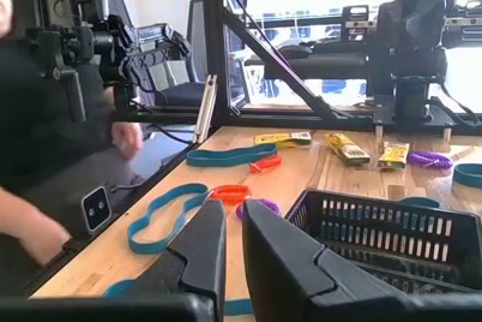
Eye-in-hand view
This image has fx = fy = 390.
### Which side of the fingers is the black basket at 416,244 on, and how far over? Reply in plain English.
The arm's lateral step to align the jaws with the black basket at 416,244 is 7.5 inches to the right.

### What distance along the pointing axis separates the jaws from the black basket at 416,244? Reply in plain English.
In the gripper's forward direction, the gap from the tips to the black basket at 416,244 measures 8.3 inches.

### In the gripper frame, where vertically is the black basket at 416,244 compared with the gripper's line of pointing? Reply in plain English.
According to the wrist camera, the black basket at 416,244 sits relative to the claw's center line at 6.2 inches down.

